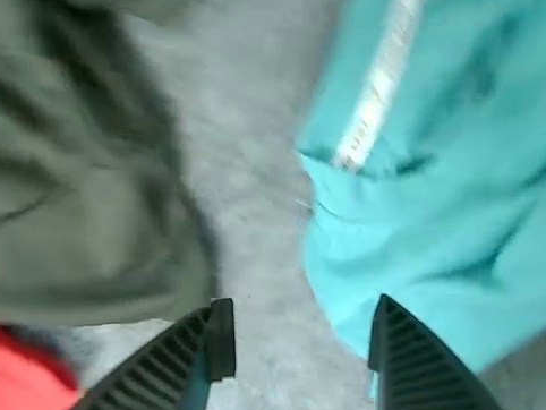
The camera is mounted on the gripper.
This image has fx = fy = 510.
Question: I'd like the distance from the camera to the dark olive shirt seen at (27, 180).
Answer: Around 0.203 m

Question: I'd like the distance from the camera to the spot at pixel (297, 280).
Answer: Around 0.229 m

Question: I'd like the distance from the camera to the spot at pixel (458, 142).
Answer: Around 0.211 m

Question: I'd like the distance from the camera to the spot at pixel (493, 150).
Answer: Around 0.210 m

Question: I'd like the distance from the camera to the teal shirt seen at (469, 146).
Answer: Around 0.211 m

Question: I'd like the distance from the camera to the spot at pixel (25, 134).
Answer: Around 0.200 m

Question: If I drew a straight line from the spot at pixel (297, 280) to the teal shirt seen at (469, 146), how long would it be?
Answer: Around 0.091 m

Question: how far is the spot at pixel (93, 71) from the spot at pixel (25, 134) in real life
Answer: Around 0.036 m

